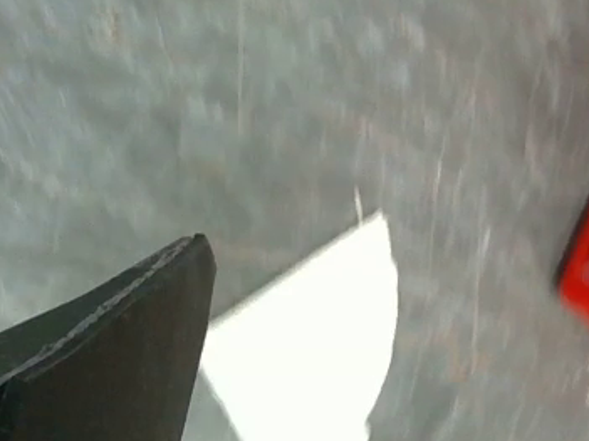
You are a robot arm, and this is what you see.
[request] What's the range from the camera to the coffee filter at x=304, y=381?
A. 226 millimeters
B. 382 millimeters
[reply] B
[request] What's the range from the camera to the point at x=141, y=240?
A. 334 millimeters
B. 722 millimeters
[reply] A
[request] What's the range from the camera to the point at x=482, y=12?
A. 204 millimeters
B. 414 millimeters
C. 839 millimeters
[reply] B
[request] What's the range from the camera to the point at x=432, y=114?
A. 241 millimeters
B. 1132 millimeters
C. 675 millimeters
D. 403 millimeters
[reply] D
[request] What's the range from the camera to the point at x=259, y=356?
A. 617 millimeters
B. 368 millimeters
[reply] B
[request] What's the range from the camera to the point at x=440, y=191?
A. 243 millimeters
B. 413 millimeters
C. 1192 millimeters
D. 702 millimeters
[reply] B
